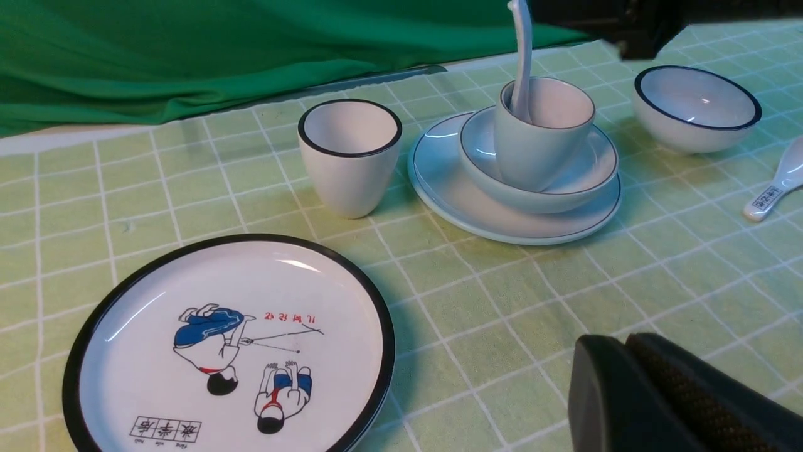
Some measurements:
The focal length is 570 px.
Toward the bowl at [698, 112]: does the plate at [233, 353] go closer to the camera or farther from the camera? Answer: farther
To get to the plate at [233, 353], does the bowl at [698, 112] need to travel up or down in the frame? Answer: down
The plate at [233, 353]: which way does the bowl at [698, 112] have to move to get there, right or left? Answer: left
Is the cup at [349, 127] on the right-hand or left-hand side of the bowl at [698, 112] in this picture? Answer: left
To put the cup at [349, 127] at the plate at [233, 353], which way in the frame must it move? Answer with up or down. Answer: down
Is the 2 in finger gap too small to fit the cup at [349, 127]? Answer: yes
